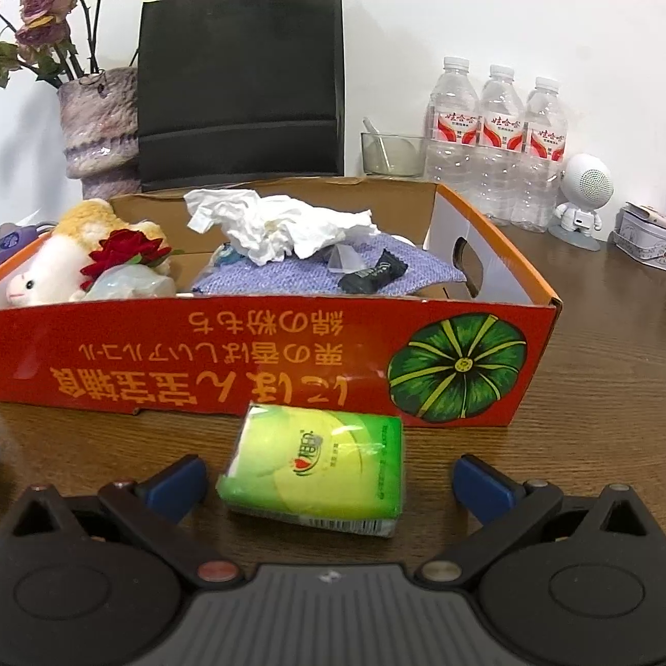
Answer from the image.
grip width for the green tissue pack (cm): 6.4
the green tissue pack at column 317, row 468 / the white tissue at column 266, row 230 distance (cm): 12.0
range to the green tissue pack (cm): 13.5
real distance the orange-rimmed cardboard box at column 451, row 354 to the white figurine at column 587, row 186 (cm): 44.3
